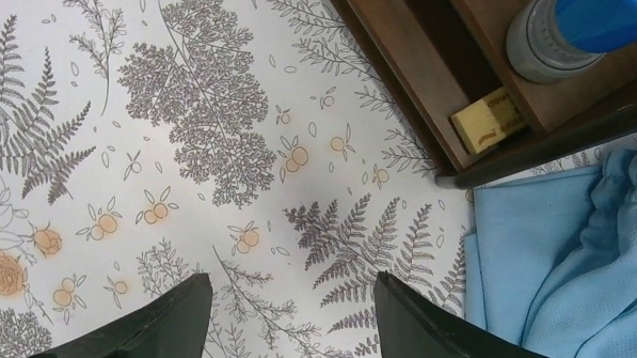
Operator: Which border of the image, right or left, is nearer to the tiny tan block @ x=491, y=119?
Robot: Right.
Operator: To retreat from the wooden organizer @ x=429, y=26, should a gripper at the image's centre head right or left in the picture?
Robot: Left.
